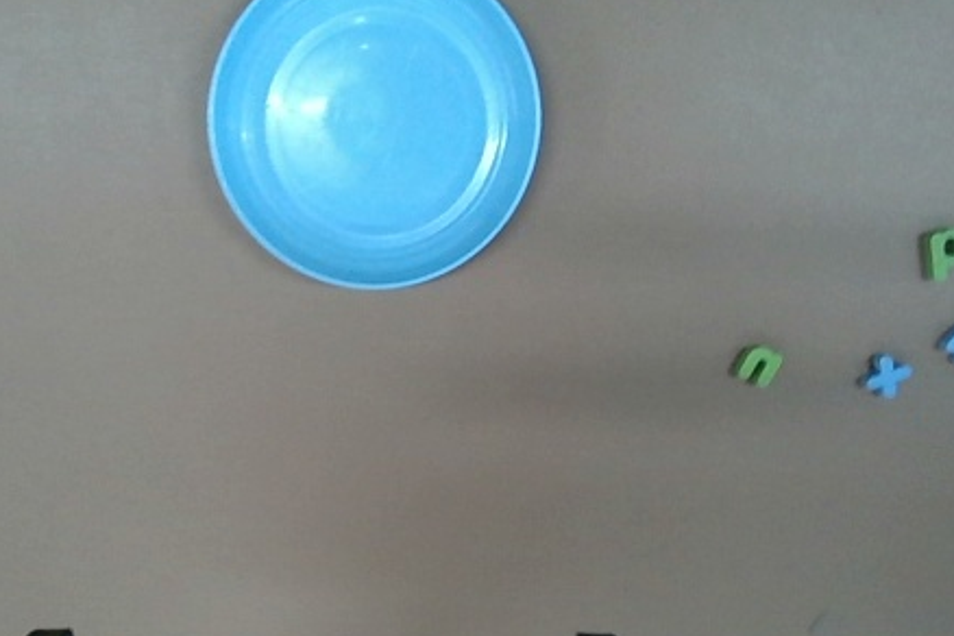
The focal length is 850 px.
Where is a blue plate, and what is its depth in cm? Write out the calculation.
Pixel: (373, 118)
Endpoints: (210, 116), (541, 116)
Size in the image = 541 - 210 = 331 px
Real size ≈ 19.9 cm
Distance = focal length × real size / size in the image = 850 × 19.9 / 331 = 51.1 cm
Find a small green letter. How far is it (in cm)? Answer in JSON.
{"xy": [944, 245], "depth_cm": 54.1}
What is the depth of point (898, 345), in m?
0.56
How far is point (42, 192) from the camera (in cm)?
54.1
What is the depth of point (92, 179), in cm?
53.9
